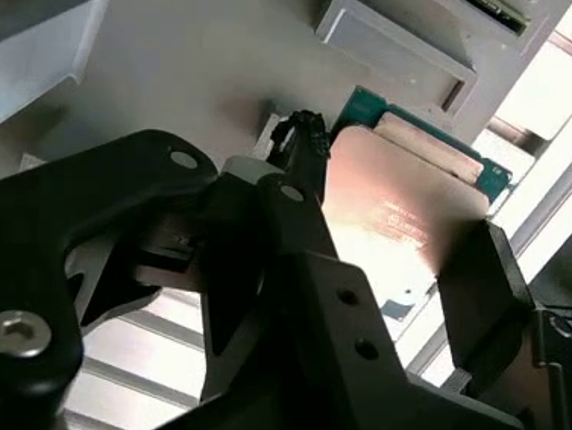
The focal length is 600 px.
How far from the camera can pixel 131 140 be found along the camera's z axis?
0.112 metres

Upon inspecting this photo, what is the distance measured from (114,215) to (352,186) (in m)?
0.068

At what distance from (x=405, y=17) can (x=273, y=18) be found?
4.6cm

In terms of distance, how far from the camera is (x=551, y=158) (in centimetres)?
23.9

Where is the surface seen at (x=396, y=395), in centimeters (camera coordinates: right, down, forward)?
(1.4, 2.3, 7.5)

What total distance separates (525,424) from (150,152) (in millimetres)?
79

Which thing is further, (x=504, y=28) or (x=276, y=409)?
(x=504, y=28)

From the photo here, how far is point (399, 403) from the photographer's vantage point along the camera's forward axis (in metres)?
0.074

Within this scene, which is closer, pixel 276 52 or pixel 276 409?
pixel 276 409

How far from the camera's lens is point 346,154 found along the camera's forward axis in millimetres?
143

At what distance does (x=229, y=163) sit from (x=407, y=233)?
52mm

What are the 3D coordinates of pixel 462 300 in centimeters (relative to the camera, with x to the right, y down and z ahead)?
(4.3, 2.1, 14.4)

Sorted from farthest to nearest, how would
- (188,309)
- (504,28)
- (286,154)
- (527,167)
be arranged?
(188,309)
(527,167)
(504,28)
(286,154)

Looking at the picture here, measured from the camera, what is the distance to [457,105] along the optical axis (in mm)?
213

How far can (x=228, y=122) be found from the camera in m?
0.235

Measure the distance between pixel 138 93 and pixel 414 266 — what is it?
12.9cm

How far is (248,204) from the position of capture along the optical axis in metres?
0.116

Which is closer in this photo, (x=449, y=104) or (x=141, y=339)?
(x=449, y=104)

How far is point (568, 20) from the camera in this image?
0.213 metres

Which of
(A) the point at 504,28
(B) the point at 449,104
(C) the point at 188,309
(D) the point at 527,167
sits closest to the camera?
(A) the point at 504,28

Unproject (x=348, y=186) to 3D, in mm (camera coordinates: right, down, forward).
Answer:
(15, -7, 148)

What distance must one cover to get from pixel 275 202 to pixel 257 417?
0.046 m

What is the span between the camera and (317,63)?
0.726 ft
